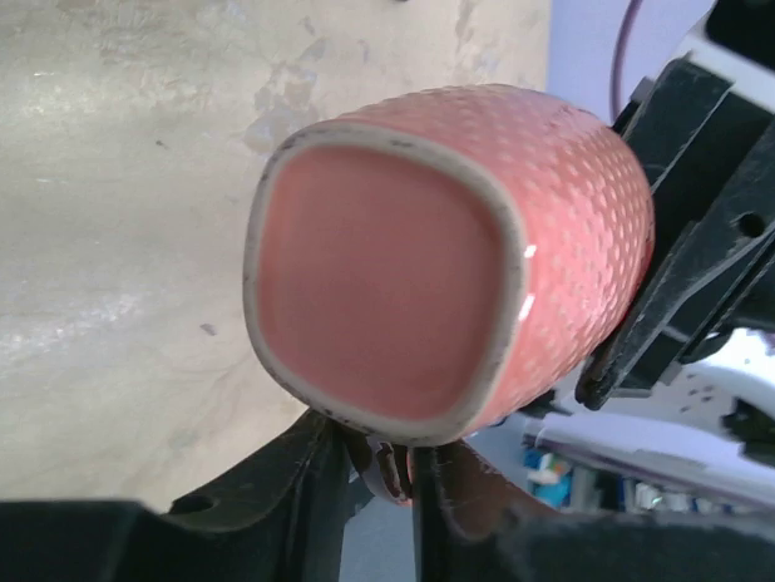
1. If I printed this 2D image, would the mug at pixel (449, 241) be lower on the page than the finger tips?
no
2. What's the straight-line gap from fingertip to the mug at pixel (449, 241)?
7.5 cm
